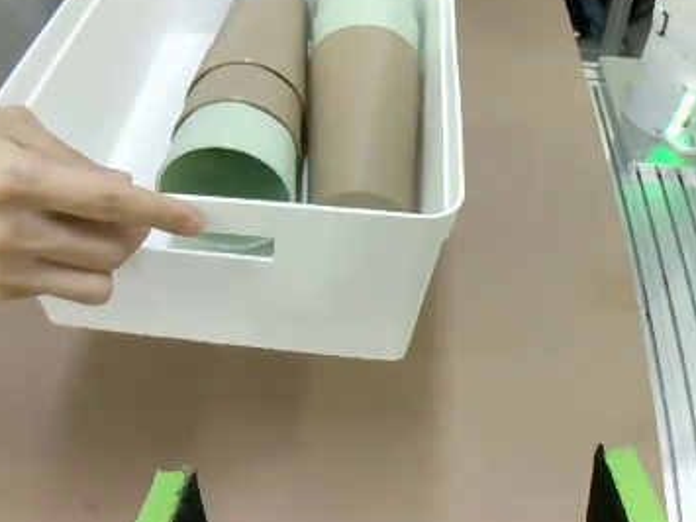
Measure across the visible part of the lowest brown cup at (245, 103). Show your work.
Real span ≈ 7.1 cm
Endpoints: (191, 92), (303, 115)
Span in pixels = √((303 - 191)² + (115 - 92)²) = 114 px
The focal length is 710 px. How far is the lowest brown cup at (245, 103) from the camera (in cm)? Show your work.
Depth = focal length × real span / span in pixels = 710 × 7.1 / 114 = 44.2 cm
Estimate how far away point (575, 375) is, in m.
0.530
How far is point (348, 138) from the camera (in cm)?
41.0
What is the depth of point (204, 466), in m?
0.493
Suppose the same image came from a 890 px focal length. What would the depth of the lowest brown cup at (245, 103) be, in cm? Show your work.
Depth = focal length × real span / span in pixels = 890 × 7.1 / 114 = 55.4 cm
